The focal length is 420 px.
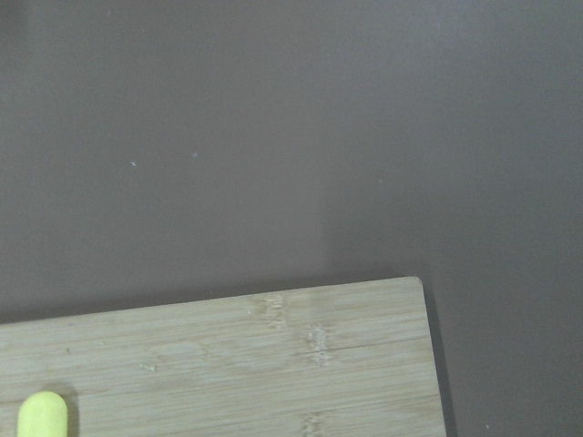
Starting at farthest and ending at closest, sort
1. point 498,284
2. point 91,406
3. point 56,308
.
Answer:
point 498,284
point 56,308
point 91,406

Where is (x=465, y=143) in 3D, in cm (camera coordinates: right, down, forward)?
(11.1, -5.0, 27.1)

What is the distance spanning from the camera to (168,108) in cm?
25.8

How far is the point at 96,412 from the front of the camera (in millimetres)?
213

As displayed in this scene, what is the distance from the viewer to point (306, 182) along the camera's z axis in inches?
10.16

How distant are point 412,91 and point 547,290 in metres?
0.151

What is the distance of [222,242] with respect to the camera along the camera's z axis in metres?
0.248

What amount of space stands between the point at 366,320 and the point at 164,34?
21.3cm

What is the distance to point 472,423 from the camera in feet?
0.803

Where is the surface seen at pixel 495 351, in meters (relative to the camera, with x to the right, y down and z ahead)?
(0.121, 0.078, 0.252)

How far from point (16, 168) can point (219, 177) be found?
11.7 cm

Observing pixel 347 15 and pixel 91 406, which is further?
pixel 347 15

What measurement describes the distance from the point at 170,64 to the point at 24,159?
103 millimetres

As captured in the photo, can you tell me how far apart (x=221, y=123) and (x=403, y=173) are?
11.6 cm

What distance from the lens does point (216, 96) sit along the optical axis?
0.262 m

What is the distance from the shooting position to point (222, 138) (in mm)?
258

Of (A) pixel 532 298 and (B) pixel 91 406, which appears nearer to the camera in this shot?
(B) pixel 91 406

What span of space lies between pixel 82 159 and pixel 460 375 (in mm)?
255

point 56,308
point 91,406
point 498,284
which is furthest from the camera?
point 498,284

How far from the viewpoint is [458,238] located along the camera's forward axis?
0.856ft

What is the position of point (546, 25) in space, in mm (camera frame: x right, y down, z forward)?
(175, -135, 291)

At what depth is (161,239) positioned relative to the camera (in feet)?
0.805

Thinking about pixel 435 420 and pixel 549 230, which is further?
pixel 549 230
